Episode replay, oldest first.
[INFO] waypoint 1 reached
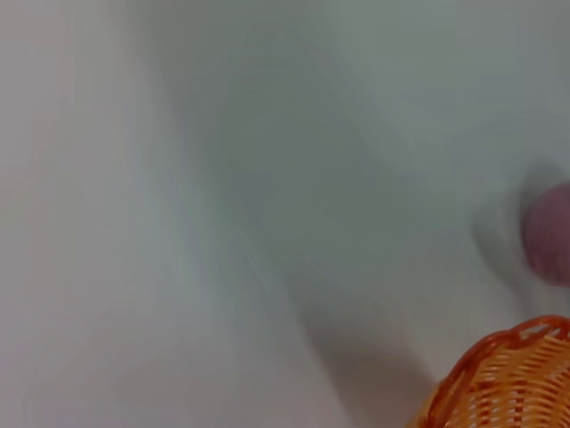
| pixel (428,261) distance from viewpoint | 31.5 cm |
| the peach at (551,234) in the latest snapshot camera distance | 32.0 cm |
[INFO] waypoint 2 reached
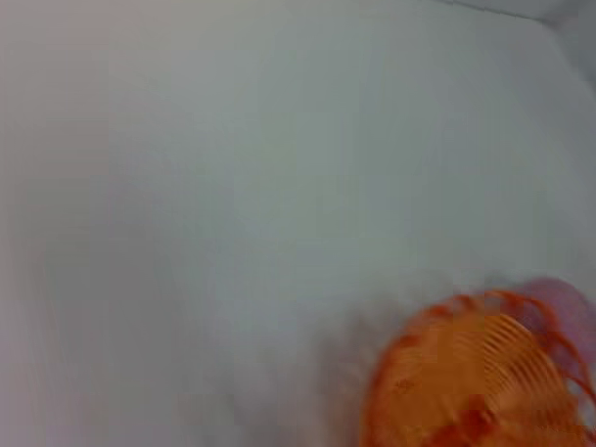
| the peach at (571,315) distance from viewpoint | 34.7 cm |
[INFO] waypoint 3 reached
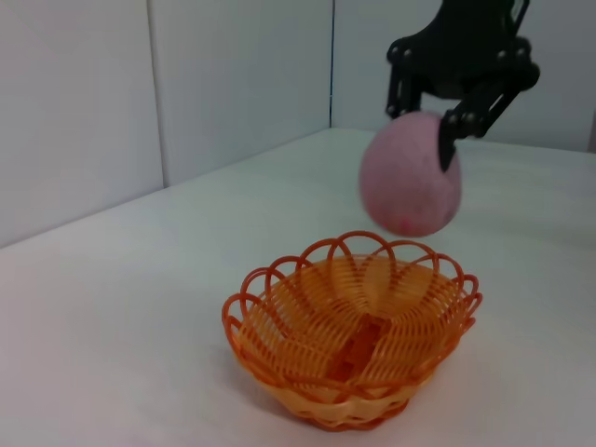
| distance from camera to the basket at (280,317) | 34.1 cm |
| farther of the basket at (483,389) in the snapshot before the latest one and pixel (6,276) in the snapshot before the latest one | the basket at (483,389) in the snapshot before the latest one |
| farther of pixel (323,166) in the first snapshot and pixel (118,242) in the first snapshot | pixel (323,166) in the first snapshot |
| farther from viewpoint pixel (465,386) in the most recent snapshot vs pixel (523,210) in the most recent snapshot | pixel (523,210) in the most recent snapshot |
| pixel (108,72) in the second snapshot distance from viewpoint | 30.5 cm |
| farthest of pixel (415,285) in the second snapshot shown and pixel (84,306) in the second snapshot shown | pixel (415,285) in the second snapshot shown |
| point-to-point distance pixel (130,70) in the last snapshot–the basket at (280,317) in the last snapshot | 30.4 cm |
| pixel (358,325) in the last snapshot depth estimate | 33.8 cm |
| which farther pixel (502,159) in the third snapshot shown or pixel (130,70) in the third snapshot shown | pixel (502,159) in the third snapshot shown |
